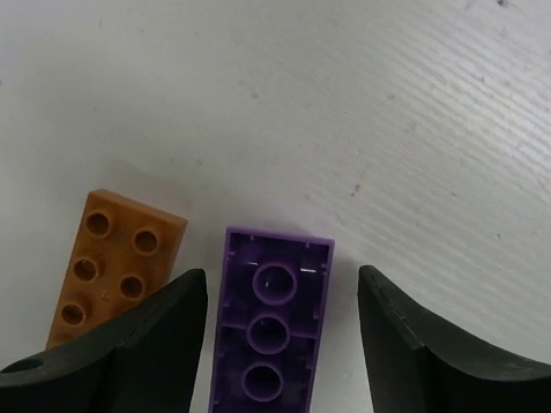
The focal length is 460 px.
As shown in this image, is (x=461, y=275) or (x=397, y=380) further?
(x=461, y=275)

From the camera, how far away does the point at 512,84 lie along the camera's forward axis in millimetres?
141

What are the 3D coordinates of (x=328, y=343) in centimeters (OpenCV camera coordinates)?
(1.9, 4.8, 16.0)

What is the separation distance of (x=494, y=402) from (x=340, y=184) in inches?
4.29

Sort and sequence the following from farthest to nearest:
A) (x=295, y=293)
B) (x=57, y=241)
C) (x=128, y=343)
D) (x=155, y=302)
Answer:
(x=57, y=241) → (x=295, y=293) → (x=155, y=302) → (x=128, y=343)

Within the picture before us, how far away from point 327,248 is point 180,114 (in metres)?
0.064

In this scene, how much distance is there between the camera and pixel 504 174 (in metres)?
0.145

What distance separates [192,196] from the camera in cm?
15.5

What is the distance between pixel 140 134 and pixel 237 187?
36 millimetres

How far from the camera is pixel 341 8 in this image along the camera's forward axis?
0.465 ft

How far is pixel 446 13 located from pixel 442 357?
0.111 m

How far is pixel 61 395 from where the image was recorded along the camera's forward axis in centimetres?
6.0

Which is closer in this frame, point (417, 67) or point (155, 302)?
point (155, 302)

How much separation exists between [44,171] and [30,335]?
6.1 centimetres

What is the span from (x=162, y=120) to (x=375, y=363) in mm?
100

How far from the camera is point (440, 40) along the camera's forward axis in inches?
5.54

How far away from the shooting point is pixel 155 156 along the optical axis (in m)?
0.154

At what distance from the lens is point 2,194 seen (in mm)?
161

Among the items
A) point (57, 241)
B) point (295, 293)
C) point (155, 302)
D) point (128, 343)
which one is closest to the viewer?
point (128, 343)

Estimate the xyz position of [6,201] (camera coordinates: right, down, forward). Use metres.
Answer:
(-0.093, -0.002, 0.161)

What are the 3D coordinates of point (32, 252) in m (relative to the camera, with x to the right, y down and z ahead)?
(-0.085, 0.016, 0.163)

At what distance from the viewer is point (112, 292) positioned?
15.2cm
